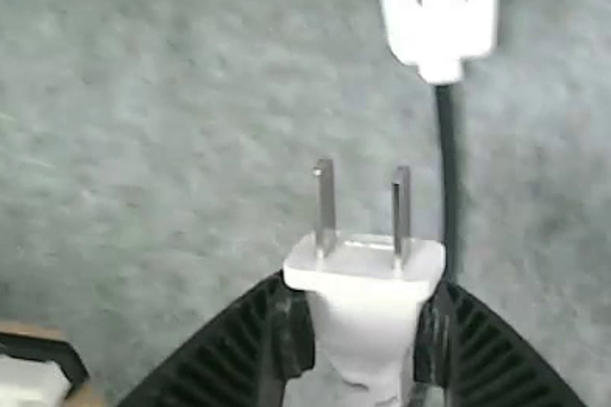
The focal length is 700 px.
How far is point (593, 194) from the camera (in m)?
0.226
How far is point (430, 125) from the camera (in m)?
0.214
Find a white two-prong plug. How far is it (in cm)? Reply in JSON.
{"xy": [368, 284], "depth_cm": 12.0}
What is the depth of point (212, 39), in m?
0.200
